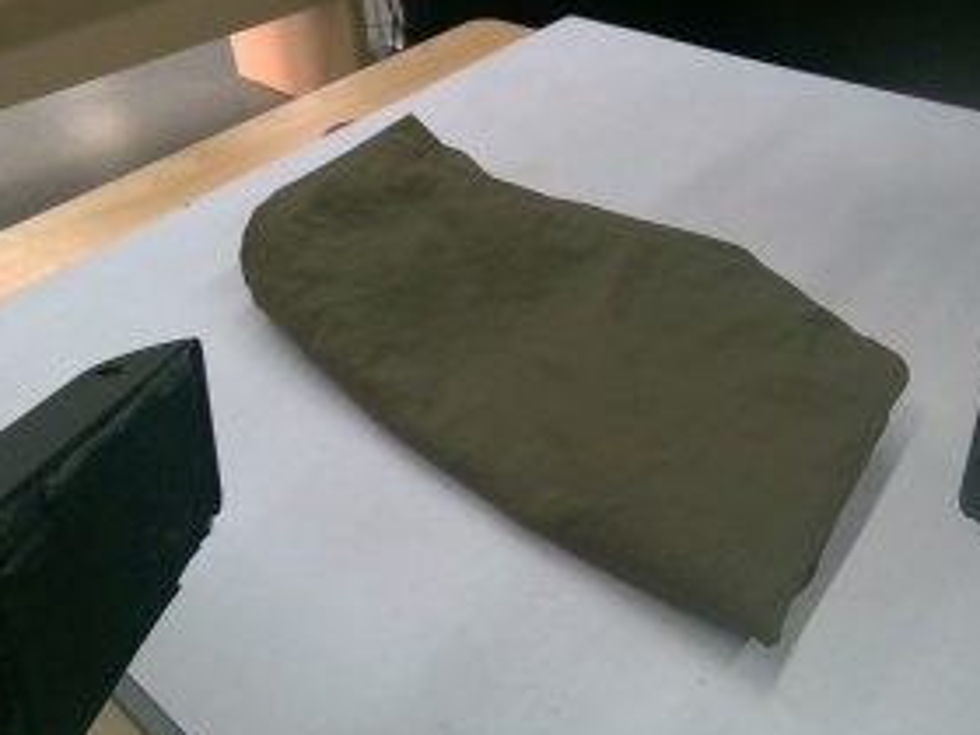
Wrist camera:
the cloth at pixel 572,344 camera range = 310mm
